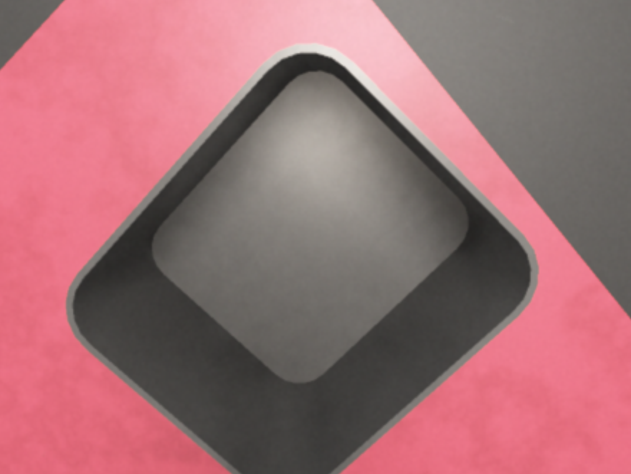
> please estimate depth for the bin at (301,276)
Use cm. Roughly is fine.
26
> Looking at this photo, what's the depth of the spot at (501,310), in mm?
181
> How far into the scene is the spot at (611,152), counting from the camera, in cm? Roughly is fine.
25
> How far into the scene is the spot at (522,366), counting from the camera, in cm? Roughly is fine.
27
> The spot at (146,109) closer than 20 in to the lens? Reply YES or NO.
YES
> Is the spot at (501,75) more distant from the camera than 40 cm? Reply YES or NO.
NO
